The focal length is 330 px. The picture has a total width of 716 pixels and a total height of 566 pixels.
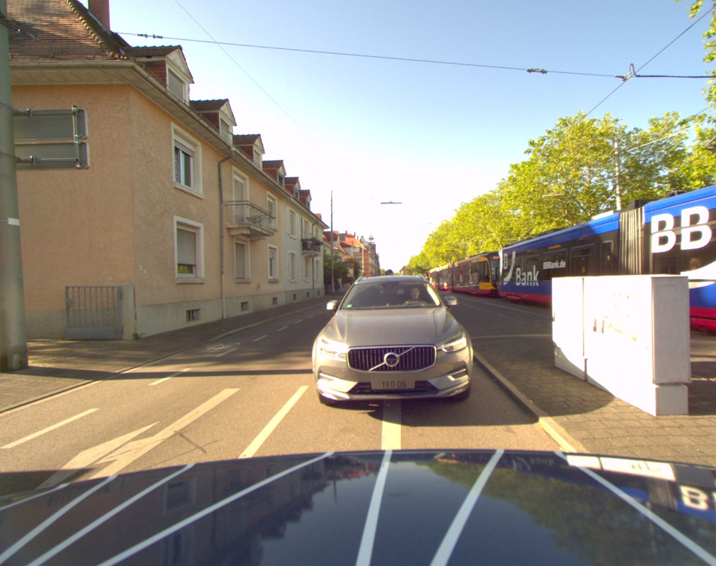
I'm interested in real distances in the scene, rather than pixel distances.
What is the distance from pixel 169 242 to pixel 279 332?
4.61 meters

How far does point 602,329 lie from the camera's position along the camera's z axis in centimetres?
367

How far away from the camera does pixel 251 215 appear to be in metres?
15.4

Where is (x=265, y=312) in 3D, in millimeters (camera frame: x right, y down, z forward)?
(-4968, 1614, 18771)

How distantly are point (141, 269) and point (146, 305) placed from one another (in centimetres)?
108

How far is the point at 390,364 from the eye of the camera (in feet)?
10.8

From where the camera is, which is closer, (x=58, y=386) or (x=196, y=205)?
(x=58, y=386)

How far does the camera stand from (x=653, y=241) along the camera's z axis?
768 cm

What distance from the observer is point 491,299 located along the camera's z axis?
2251cm

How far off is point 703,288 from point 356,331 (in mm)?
7748

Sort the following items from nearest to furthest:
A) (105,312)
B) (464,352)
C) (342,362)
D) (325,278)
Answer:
(342,362) < (464,352) < (105,312) < (325,278)

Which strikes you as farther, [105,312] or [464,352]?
[105,312]

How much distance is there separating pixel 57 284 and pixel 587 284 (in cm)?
1604

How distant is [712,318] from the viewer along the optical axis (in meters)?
6.21

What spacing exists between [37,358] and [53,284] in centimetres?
280

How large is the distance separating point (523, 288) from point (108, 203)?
54.4ft

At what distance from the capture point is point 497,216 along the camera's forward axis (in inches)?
1578

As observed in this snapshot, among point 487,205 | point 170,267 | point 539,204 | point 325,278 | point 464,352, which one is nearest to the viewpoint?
point 464,352

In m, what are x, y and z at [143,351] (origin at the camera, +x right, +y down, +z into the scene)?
(-5.44, 1.76, 9.05)

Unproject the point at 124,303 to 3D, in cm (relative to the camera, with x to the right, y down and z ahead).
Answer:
(-627, 57, 965)

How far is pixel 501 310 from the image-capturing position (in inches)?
598

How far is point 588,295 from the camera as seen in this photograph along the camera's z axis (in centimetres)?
395

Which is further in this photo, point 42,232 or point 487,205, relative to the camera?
point 487,205
